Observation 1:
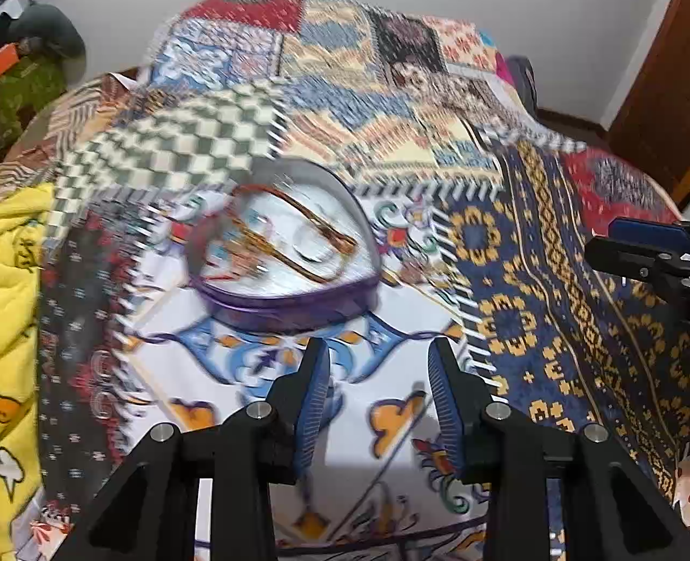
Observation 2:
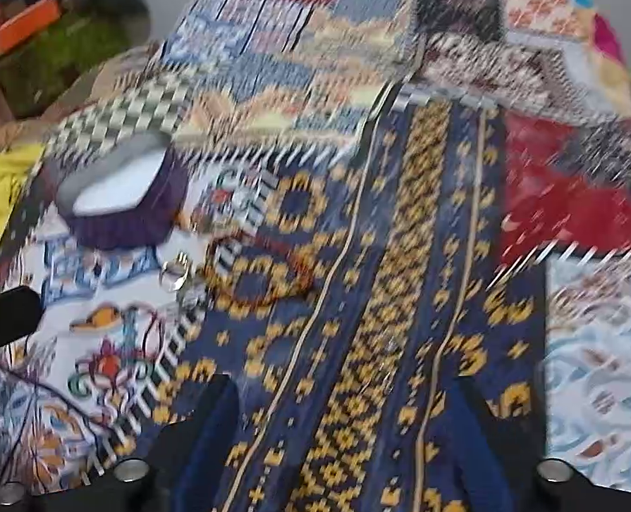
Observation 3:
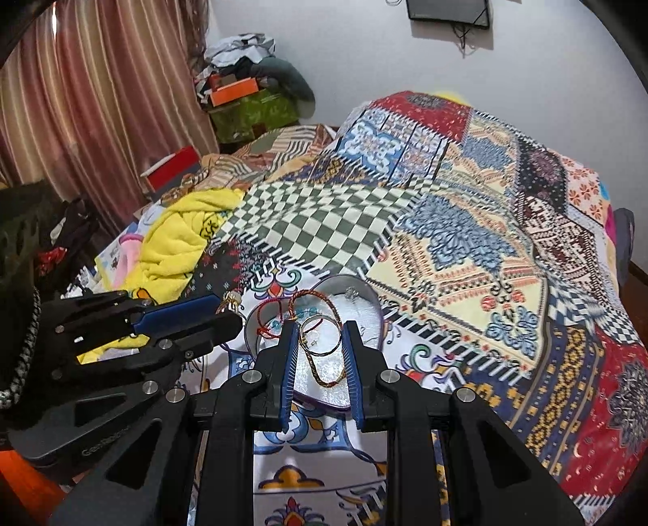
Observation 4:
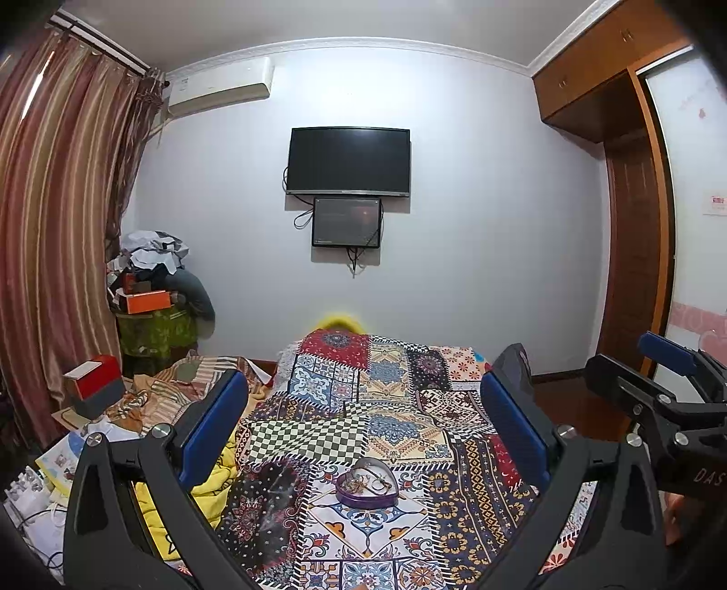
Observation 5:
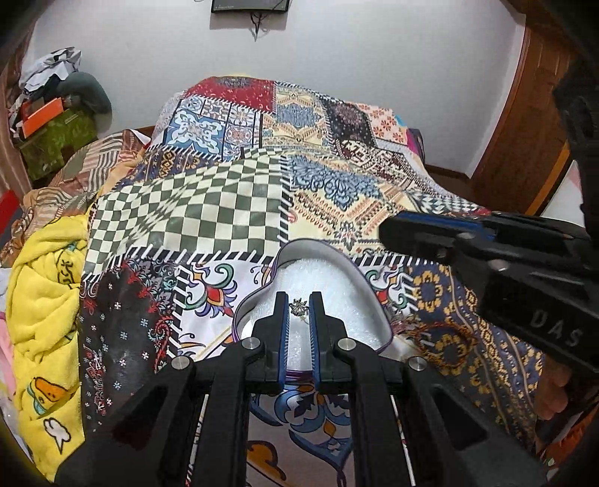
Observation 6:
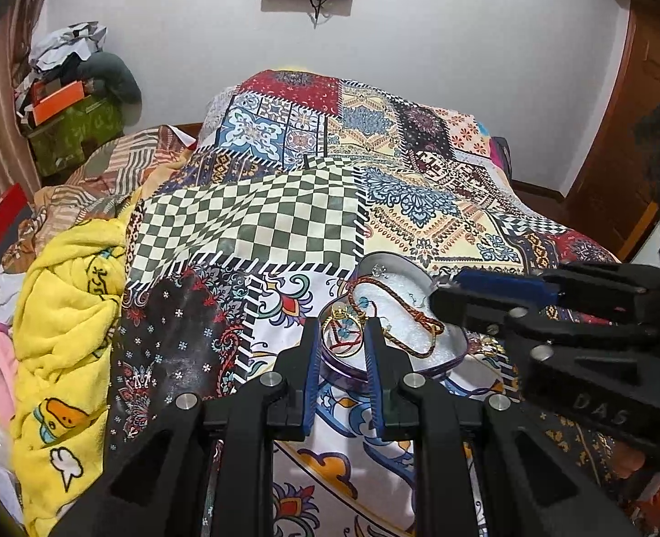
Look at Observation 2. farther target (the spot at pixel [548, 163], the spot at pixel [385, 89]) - The spot at pixel [385, 89].
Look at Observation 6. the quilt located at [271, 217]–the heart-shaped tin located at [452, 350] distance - 17.5cm.
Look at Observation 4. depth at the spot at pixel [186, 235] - 164.1cm.
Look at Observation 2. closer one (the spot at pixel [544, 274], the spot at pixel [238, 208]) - The spot at pixel [544, 274].
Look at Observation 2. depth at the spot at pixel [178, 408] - 19.0cm.
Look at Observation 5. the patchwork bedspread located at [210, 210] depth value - 19.1cm.
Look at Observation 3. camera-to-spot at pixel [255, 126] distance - 109.3cm.
